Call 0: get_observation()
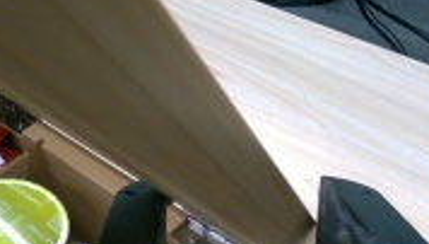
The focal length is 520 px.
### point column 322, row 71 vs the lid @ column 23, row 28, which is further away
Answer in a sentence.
Measured from the camera, the farther of point column 322, row 71 and the lid @ column 23, row 28 is point column 322, row 71.

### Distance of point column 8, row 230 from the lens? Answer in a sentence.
Looking through the camera, point column 8, row 230 is about 0.204m away.

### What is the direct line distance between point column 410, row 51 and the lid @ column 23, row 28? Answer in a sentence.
The lid @ column 23, row 28 lies at a distance from point column 410, row 51 of about 1.700m.

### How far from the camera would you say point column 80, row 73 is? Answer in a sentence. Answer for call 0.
The distance between the lens and point column 80, row 73 is 0.052m.

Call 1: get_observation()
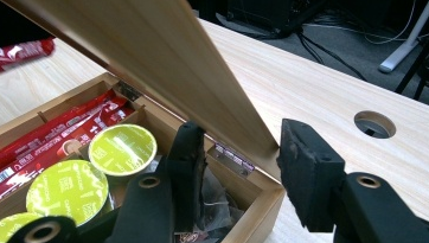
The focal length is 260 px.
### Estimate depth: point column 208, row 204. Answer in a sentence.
Point column 208, row 204 has a depth from the camera of 0.182m.

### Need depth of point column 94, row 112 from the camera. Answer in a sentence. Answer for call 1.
Seen from the camera, point column 94, row 112 lies at a depth of 0.243m.

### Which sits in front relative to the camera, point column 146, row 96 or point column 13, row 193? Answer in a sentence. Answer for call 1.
Of point column 13, row 193 and point column 146, row 96, the one nearer the lens is point column 13, row 193.

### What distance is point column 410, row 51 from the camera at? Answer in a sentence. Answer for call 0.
Along the camera's viewing axis, point column 410, row 51 is 1.624m out.

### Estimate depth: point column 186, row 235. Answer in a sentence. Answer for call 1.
The photo places point column 186, row 235 at a depth of 0.180m.

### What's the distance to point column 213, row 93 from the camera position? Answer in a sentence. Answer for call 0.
Seen from the camera, point column 213, row 93 lies at a depth of 0.066m.

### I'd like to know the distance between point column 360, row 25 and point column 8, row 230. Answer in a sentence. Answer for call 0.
Point column 8, row 230 lies at a distance from point column 360, row 25 of about 1.663m.

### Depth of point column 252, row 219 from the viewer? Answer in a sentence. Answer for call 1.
Point column 252, row 219 lies at roughly 0.166m from the camera.

